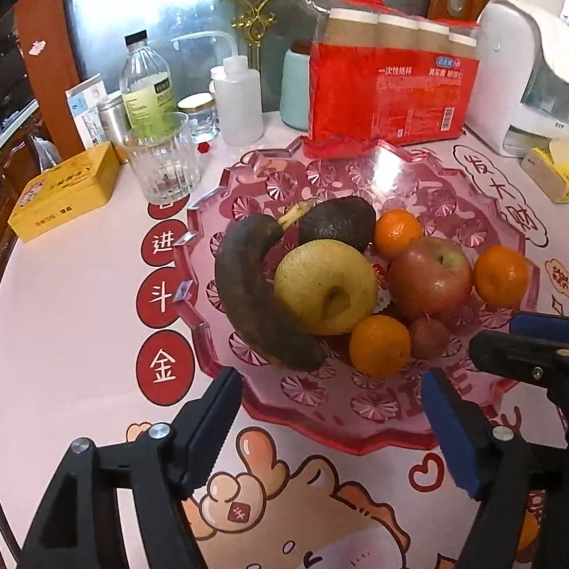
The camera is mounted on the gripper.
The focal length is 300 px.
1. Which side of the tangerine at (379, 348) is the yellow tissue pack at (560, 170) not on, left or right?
left
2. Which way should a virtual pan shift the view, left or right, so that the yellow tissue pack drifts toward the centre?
right
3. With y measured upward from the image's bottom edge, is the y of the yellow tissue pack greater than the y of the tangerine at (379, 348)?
yes
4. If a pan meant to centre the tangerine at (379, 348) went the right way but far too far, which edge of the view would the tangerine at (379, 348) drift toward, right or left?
left
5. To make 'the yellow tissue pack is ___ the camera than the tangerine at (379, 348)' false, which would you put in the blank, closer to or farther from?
closer to
